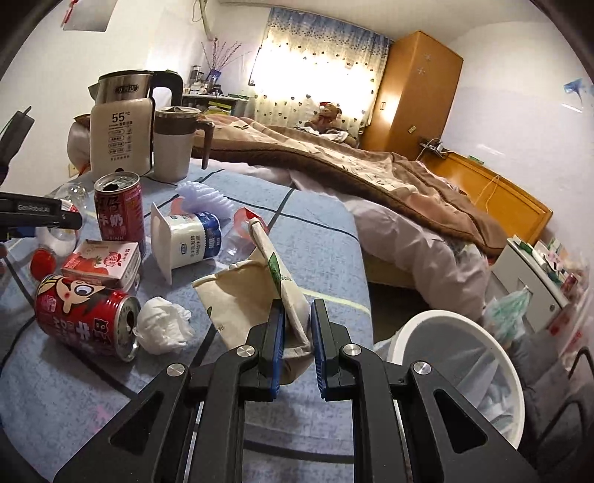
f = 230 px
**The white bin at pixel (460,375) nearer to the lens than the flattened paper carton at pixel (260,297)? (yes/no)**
no

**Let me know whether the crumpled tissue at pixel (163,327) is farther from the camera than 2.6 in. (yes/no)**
yes

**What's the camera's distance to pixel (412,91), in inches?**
59.1

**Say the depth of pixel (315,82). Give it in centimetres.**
211.9

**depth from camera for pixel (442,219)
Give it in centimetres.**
73.3

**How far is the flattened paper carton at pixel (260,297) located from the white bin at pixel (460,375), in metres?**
0.332

